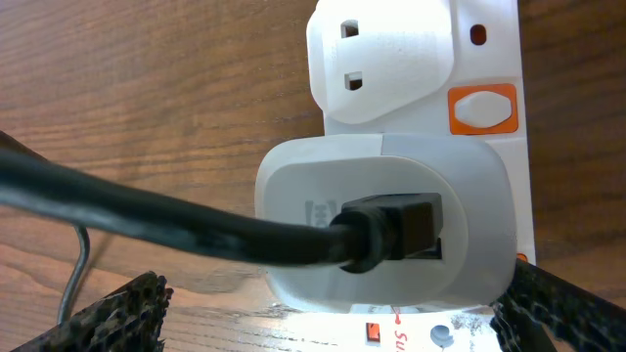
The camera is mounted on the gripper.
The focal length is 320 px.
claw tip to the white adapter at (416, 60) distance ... 79 millimetres
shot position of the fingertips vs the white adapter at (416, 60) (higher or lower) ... lower
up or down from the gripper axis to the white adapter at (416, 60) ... up
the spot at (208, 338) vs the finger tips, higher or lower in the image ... lower
